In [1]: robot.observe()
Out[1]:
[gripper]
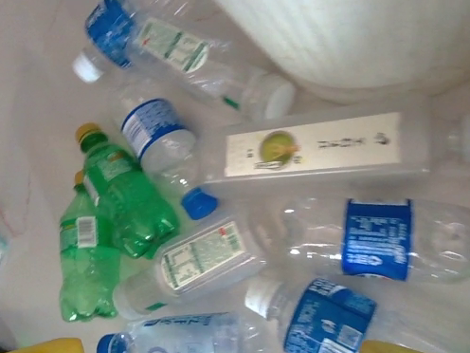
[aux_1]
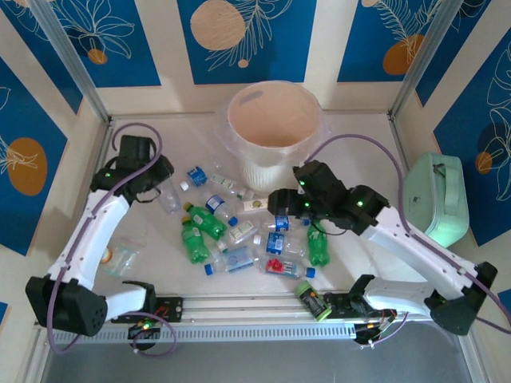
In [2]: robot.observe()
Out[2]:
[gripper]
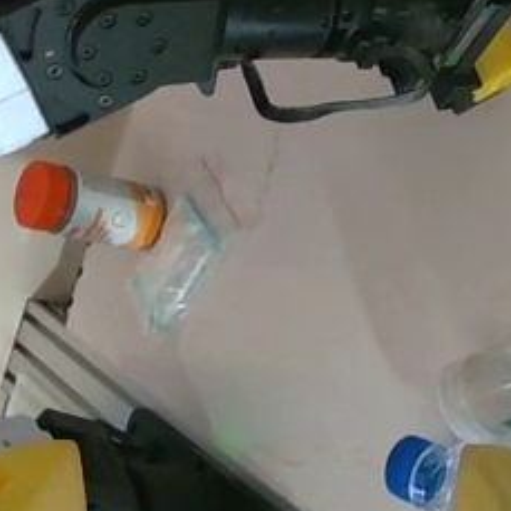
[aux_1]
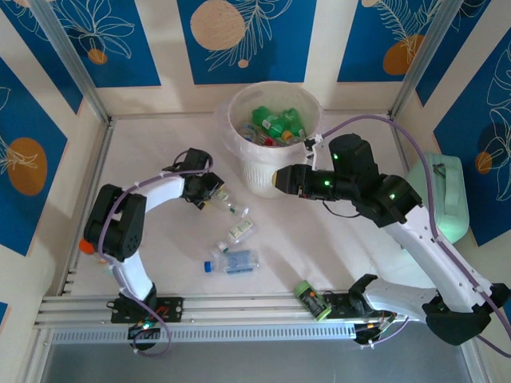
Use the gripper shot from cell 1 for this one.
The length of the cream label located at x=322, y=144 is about 12.2 cm.
